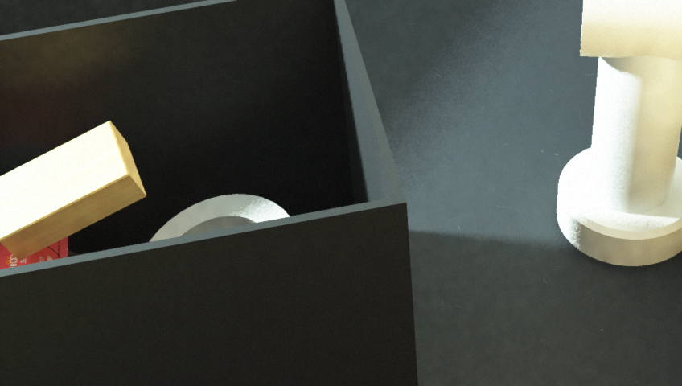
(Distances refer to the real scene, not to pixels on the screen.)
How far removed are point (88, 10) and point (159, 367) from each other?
427mm

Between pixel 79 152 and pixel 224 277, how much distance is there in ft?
0.46

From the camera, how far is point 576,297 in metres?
0.84

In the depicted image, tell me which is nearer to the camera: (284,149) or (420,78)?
(284,149)

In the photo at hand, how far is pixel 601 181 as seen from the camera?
0.84 meters

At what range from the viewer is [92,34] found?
2.428ft

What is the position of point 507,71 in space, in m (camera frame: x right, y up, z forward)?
(0.138, 0.101, 1.015)

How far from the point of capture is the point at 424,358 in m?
0.81

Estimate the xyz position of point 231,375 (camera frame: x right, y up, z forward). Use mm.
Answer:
(-61, -101, 676)

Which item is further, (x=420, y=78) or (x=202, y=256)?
(x=420, y=78)

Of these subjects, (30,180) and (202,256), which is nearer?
(202,256)

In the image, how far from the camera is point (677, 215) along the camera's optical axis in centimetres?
83.6

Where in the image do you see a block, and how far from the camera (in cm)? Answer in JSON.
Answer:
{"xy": [67, 190], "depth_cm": 69.1}

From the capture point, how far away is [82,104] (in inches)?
30.49

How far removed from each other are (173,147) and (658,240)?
334 mm

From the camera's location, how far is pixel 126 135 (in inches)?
31.43

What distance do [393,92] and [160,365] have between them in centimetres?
41.5

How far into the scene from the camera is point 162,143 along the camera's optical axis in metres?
0.81
